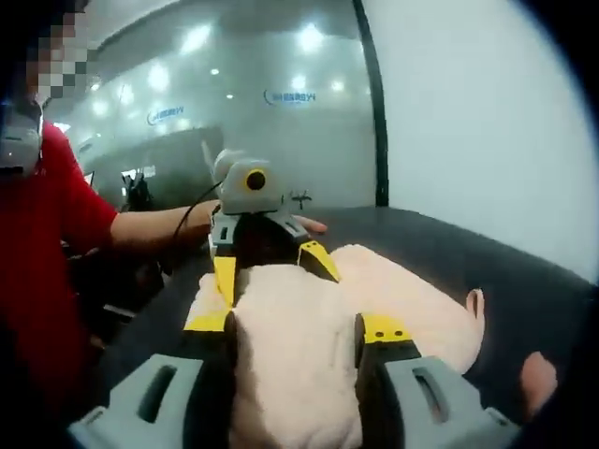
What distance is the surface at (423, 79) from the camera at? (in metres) Its depth is about 0.465m.
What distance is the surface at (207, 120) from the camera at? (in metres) Its depth is about 0.770m.
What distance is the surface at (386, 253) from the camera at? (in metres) Its depth is about 0.297m.
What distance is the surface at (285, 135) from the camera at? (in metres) Its depth is about 0.824m.
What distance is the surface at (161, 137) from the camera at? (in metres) Its depth is about 0.763m.
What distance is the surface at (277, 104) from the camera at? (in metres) Its depth is about 0.783m.
